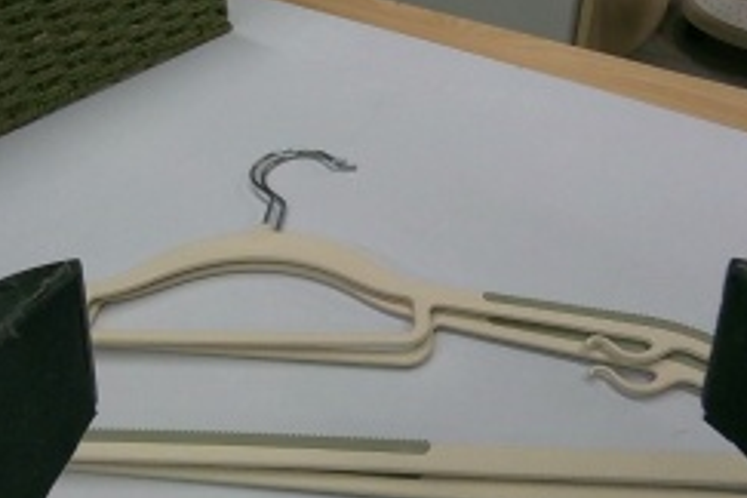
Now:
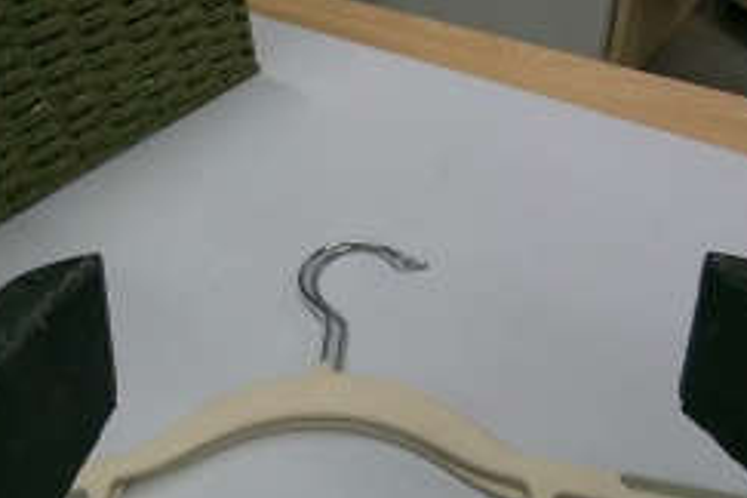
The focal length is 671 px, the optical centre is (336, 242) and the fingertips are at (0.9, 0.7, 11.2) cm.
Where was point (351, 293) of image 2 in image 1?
[295, 187]
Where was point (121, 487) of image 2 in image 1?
[97, 305]
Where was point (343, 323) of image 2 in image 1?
[284, 202]
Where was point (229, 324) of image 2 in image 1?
[190, 203]
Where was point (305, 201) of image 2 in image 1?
[262, 122]
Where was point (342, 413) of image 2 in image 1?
[274, 257]
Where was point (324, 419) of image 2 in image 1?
[260, 262]
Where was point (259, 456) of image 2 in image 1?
[207, 288]
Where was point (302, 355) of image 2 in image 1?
[249, 223]
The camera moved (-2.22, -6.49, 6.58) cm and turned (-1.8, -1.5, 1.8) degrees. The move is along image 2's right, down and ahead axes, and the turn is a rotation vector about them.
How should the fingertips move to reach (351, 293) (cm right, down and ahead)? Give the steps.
In image 1: (295, 187)
Lens distortion: small
Corrected for the turn = (295, 187) rotated by (1.8, 1.5, -1.8) degrees = (310, 167)
Parallax in y = 167 - 293 = -126 px
Pixels from centre = 167 - 242 = -75 px
Depth = (focal length * move down - pixels from centre * move ahead) / parallax = (671 * (-6.49) - (-75) * 6.58) / (-126) = (-4354.79 - (-493.5)) / (-126) = -3861.29 / (-126) = 30.6 cm
Right of the camera = (x - centre x) * depth / focal length = (351 - 336) * 30.6 / 671 = 0.7 cm
Down from the camera = (y - centre y) * depth / focal length = (293 - 242) * 30.6 / 671 = 2.3 cm
From the fingertips = (right, down, depth) - fingertips = (0.7, 2.3, 30.6) - (0.9, 0.7, 11.2) = (-0.2, 1.6, 19.4) cm
Is that point where the fingertips would close? no
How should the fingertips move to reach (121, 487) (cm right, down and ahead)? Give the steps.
In image 1: (97, 305)
Lens distortion: small
Corrected for the turn = (97, 305) rotated by (1.8, 1.5, -1.8) degrees = (119, 290)
Parallax in y = 290 - 487 = -197 px
Pixels from centre = 290 - 242 = 48 px
Depth = (focal length * move down - pixels from centre * move ahead) / parallax = (671 * (-6.49) - 48 * 6.58) / (-197) = (-4354.79 - 315.84) / (-197) = -4670.63 / (-197) = 23.7 cm
Right of the camera = (x - centre x) * depth / focal length = (121 - 336) * 23.7 / 671 = -7.6 cm
Down from the camera = (y - centre y) * depth / focal length = (487 - 242) * 23.7 / 671 = 8.7 cm
From the fingertips = (right, down, depth) - fingertips = (-7.6, 8.7, 23.7) - (0.9, 0.7, 11.2) = (-8.5, 8.0, 12.5) cm
Is that point where the fingertips would close? no
